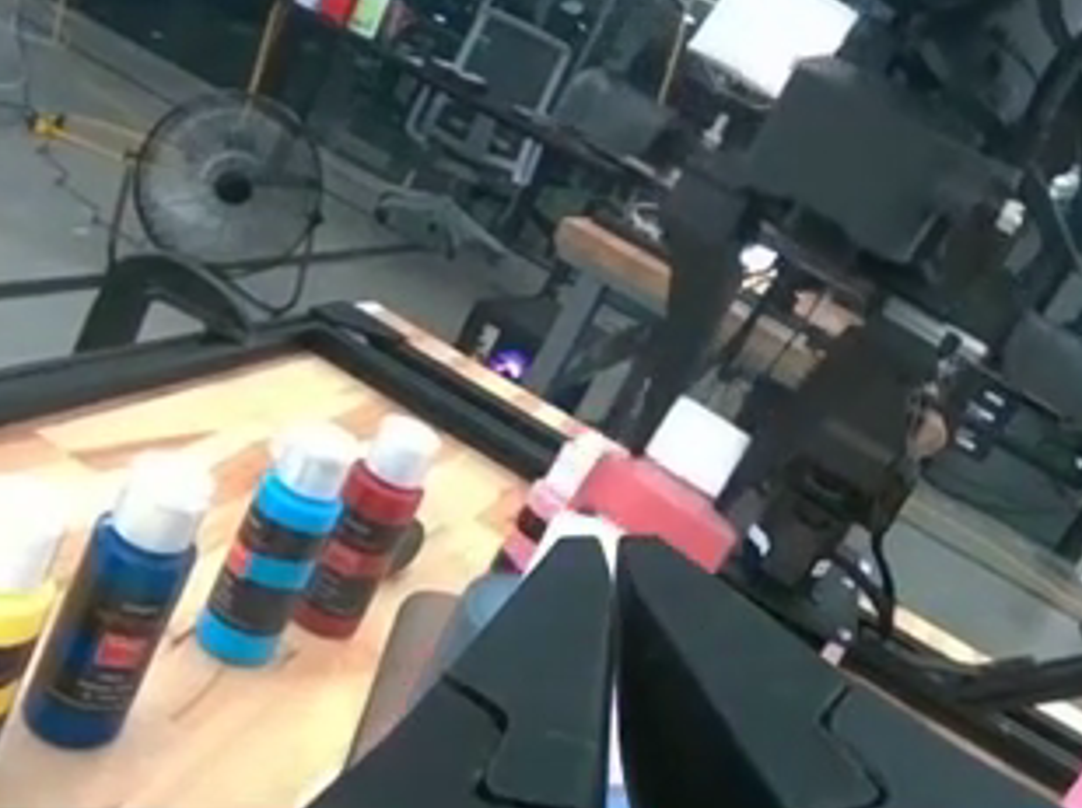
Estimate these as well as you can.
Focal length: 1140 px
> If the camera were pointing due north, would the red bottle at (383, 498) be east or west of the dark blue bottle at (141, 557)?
east
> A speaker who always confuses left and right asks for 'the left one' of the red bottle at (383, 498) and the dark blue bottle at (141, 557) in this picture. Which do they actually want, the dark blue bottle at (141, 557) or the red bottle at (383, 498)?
the red bottle
